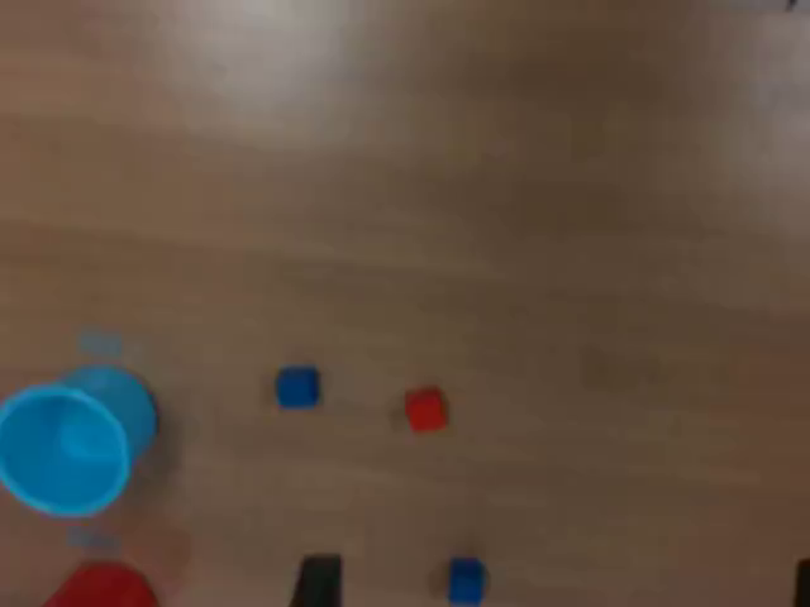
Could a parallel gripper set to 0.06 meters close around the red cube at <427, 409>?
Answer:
yes
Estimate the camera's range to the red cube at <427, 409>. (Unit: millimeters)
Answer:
568 millimeters
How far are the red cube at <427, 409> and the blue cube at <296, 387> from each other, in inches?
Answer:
3.8 inches
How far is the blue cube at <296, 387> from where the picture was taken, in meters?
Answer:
0.564 meters
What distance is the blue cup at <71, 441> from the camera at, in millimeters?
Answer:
608 millimeters
